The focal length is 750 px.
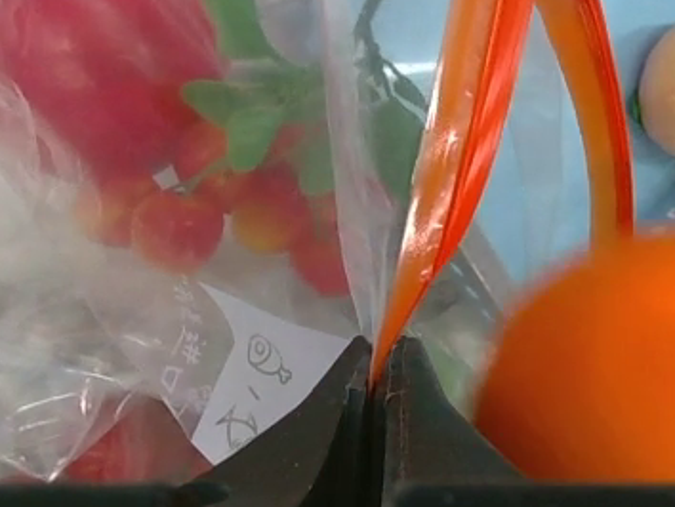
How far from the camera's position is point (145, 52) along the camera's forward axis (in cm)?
29.5

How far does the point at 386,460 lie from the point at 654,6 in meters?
0.369

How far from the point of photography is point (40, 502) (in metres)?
0.035

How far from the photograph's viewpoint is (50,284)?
0.302 meters

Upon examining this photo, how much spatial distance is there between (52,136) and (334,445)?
24.0 centimetres

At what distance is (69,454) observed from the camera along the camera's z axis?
306 mm

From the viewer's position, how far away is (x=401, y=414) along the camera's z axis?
3.90 inches

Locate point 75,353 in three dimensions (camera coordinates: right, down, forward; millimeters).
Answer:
(-103, 40, 307)

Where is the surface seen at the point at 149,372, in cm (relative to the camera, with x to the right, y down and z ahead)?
(-7.4, 4.7, 30.6)

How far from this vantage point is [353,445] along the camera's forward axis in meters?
0.090

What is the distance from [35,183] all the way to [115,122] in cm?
3.8

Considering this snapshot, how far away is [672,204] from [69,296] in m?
0.300

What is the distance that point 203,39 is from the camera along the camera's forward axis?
0.992 feet

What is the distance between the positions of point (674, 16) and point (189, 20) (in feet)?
0.839

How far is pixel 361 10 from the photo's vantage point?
0.329m

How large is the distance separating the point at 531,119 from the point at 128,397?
21.8 centimetres

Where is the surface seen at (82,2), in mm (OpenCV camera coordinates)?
(-94, -93, 288)

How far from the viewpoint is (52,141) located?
0.295 meters
